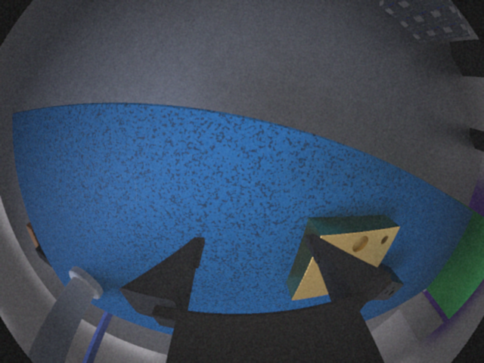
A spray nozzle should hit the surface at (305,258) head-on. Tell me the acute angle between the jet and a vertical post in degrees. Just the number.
90

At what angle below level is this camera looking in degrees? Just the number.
70

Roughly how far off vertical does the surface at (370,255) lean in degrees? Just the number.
90

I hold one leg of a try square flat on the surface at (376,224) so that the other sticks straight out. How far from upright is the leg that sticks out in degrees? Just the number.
90

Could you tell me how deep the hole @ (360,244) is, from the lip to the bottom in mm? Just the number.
5

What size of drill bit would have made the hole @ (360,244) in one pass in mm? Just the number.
24

